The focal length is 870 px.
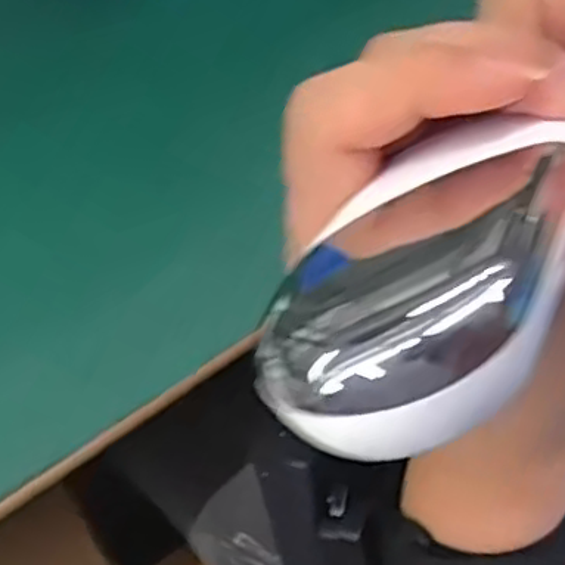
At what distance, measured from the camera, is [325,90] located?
0.604 feet

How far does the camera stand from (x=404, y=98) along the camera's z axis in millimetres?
181

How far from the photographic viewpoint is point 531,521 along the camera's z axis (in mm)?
234

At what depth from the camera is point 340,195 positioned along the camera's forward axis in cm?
19.0

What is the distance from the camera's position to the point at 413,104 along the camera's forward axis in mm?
181

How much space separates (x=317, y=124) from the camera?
0.597ft

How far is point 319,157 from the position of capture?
186mm

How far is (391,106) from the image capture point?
18.0 centimetres
